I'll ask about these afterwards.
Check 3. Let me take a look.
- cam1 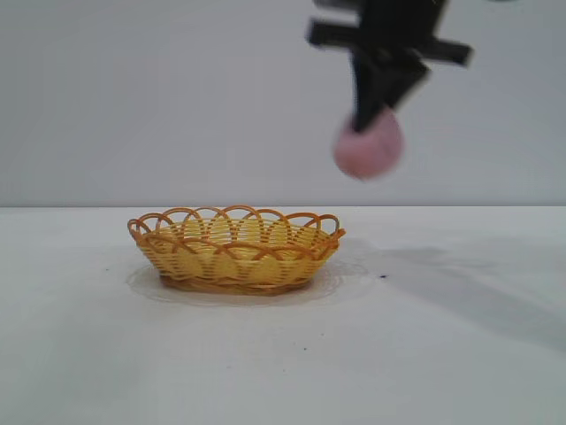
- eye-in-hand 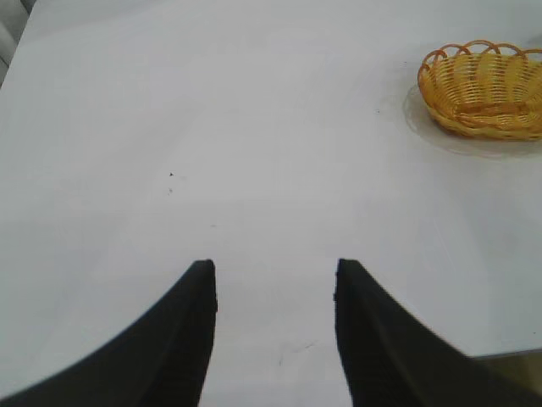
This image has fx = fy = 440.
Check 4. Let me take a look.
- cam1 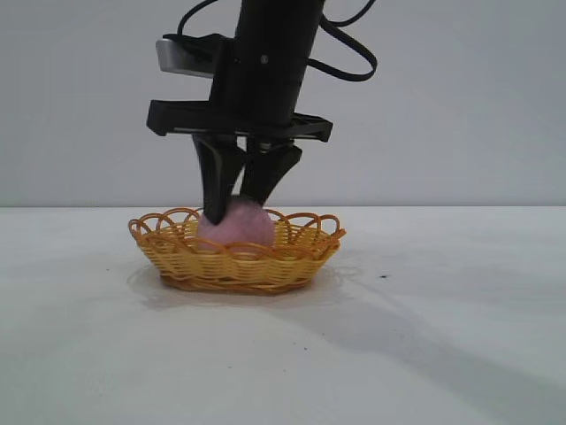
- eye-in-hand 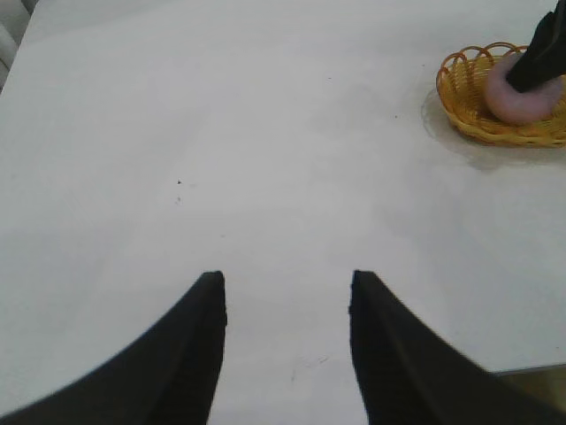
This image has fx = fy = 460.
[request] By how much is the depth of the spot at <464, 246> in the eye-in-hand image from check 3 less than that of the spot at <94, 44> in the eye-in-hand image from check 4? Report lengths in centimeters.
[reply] 19.5 centimetres.
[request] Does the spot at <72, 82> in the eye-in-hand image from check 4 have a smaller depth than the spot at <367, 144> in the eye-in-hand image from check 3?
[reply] No.
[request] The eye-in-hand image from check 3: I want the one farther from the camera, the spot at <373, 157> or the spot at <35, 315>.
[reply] The spot at <373, 157>.
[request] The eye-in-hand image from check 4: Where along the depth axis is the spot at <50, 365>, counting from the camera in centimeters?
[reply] 34.4 centimetres.
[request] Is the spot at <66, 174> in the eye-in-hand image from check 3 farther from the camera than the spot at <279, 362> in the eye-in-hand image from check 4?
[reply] Yes.
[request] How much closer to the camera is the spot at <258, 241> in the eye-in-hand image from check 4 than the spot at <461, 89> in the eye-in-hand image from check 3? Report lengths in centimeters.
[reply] 7.9 centimetres.
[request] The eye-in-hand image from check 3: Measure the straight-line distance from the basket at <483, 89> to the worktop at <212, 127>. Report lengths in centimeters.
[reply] 29.7 centimetres.
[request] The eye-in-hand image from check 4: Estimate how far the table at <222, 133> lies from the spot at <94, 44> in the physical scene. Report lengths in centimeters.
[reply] 23.6 centimetres.
